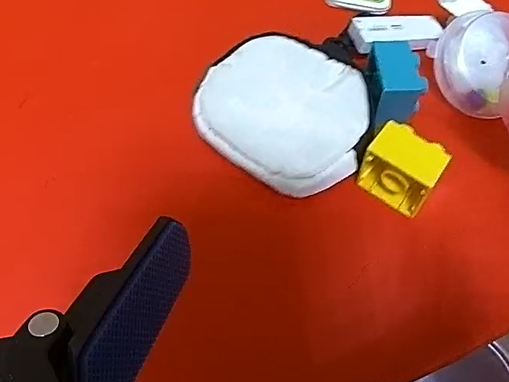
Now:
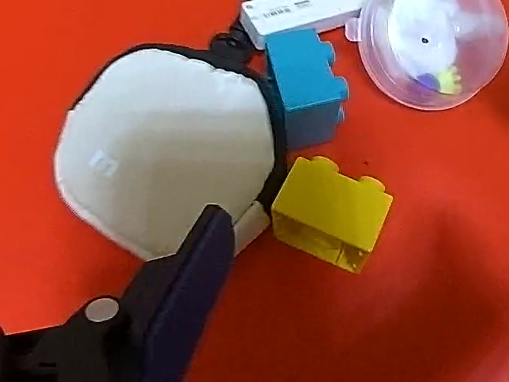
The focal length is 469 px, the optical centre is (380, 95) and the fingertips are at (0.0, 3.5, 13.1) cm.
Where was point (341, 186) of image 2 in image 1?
[417, 144]
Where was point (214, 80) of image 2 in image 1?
[329, 65]
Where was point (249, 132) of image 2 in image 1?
[352, 103]
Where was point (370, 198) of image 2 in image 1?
[435, 155]
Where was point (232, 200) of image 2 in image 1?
[335, 146]
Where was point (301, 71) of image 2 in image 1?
[397, 66]
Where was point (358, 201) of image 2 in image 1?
[427, 155]
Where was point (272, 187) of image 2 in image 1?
[365, 141]
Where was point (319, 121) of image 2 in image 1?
[404, 105]
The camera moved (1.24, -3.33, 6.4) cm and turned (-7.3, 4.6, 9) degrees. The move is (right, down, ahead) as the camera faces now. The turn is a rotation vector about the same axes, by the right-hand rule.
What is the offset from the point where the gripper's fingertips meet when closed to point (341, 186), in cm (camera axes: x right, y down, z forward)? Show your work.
Match in image 1: (417, 144)
Lens distortion: small
Without the rotation = (417, 144) rotated by (7.3, -4.6, -9) degrees = (382, 81)
Parallax in y = 81 − 186 = -105 px
Pixels from centre = 81 − 95 = -14 px
Depth = (focal length × move down − pixels from centre × move ahead) / parallax = (469 × (-3.33) − (-14) × 6.4) / (-105) = (-1561.77 − (-89.6)) / (-105) = -1472.17 / (-105) = 14.0 cm
Right of the camera = (x − centre x) × depth / focal length = (341 − 380) × 14.0 / 469 = -1.2 cm
Down from the camera = (y − centre y) × depth / focal length = (186 − 95) × 14.0 / 469 = 2.7 cm
Offset = (right, down, depth) − fingertips = (-1.2, 2.7, 14.0) − (0.0, 3.5, 13.1) = (-1.2, -0.8, 0.9) cm
Would the fingertips close on that exact spot? maybe
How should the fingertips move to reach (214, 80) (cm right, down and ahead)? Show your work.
Match in image 1: (329, 65)
Lens distortion: too large to triangulate
Depth ≈ 16.5 cm
Right of the camera ≈ -6.1 cm
Down from the camera ≈ -0.6 cm
Offset = (right, down, depth) − fingertips = (-6.1, -0.6, 16.5) − (0.0, 3.5, 13.1) = (-6.1, -4.1, 3.4) cm
Would the fingertips close on that exact spot? no
